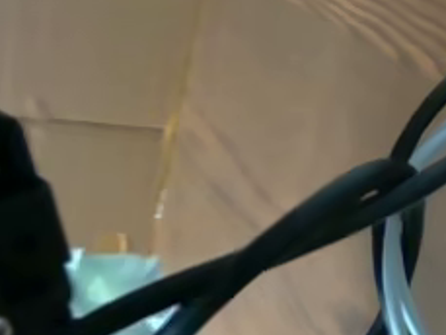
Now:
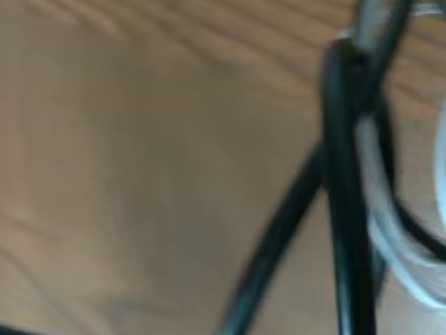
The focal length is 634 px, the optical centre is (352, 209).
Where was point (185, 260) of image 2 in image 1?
[437, 300]
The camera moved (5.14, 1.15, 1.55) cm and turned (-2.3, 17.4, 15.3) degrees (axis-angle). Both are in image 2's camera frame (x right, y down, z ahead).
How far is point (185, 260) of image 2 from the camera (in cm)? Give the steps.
Same point in image 1: (437, 300)
Lens distortion: small
Corrected for the turn = (437, 300) rotated by (2.3, -17.4, -15.3) degrees = (263, 274)
Shift in x = 263 - 185 = 78 px
Pixels from centre = 263 - 352 = -89 px
Depth = (focal length * move right - pixels from centre * move ahead) / shift = (634 * 5.14 - (-89) * 1.55) / 78 = (3258.76 - (-137.95)) / 78 = 3396.71 / 78 = 43.5 cm
